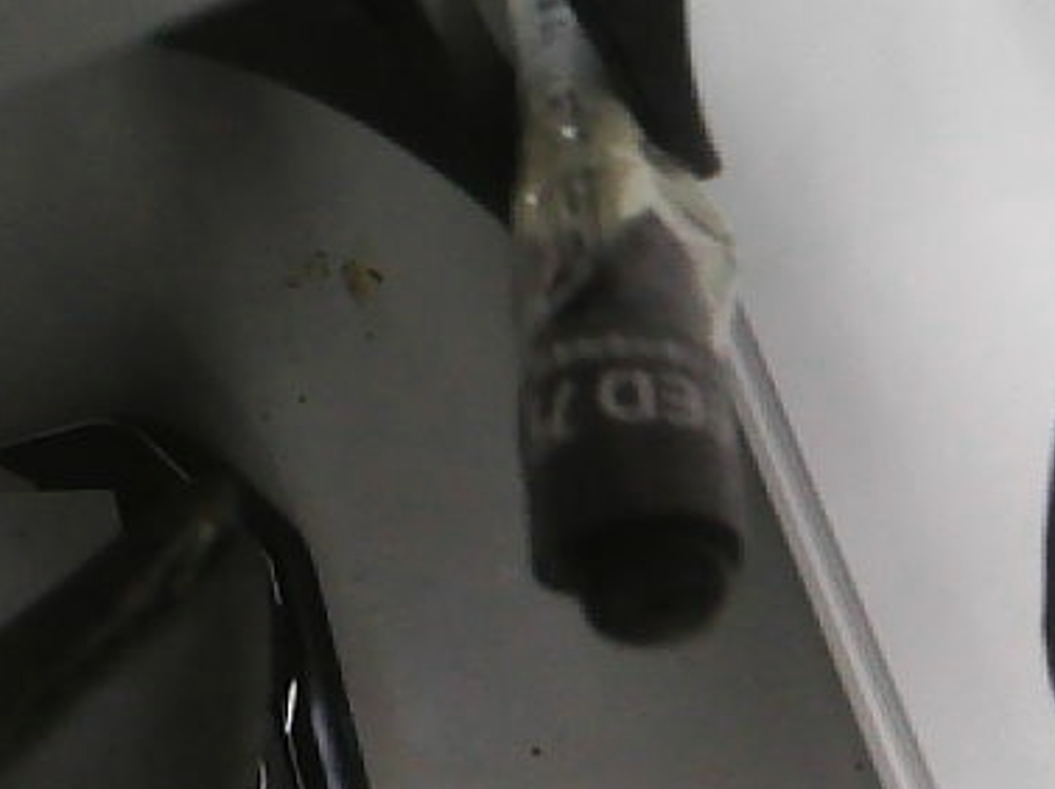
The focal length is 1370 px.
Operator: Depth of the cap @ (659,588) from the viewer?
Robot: Maybe 119 mm.
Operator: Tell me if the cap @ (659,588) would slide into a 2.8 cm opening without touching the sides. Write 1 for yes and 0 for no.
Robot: 1
